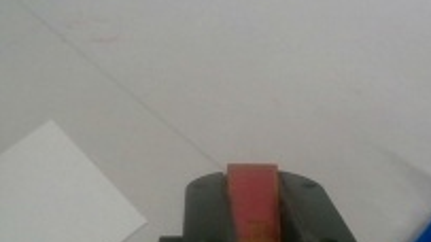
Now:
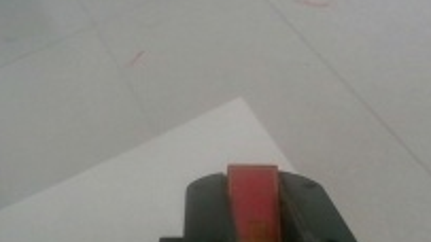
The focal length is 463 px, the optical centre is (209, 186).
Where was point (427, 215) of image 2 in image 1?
[187, 171]
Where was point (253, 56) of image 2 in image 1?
[61, 87]
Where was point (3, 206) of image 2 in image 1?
out of view
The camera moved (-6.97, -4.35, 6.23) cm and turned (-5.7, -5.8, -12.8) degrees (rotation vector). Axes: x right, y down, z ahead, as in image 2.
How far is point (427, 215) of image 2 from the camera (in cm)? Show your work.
In image 1: (187, 171)
Lens distortion: small
Without the rotation = (187, 171) rotated by (5.7, 5.8, 12.8) degrees = (243, 126)
Shift in x = 243 - 427 = -184 px
Pixels from centre = 243 - 209 = 34 px
Depth = (focal length * move right - pixels from centre * move ahead) / shift = (463 * (-6.97) - 34 * 6.23) / (-184) = (-3227.11 - 211.82) / (-184) = -3438.93 / (-184) = 18.7 cm
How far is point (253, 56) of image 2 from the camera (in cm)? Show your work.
In image 1: (61, 87)
Lens distortion: small
Without the rotation = (61, 87) rotated by (5.7, 5.8, 12.8) degrees = (138, 15)
Shift in x = 138 - 253 = -115 px
Pixels from centre = 138 - 209 = -71 px
Depth = (focal length * move right - pixels from centre * move ahead) / shift = (463 * (-6.97) - (-71) * 6.23) / (-115) = (-3227.11 - (-442.33)) / (-115) = -2784.78 / (-115) = 24.2 cm
